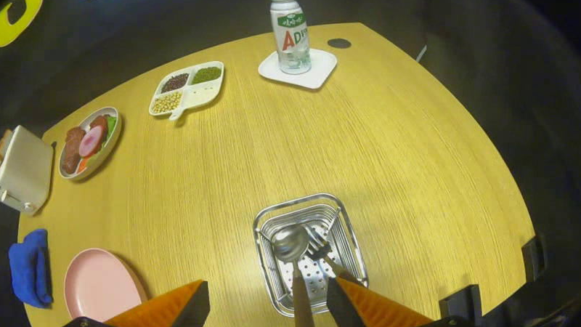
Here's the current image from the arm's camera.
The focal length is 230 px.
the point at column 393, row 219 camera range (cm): 25.3
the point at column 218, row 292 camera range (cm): 23.0
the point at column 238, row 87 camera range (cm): 41.9
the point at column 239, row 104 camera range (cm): 39.2
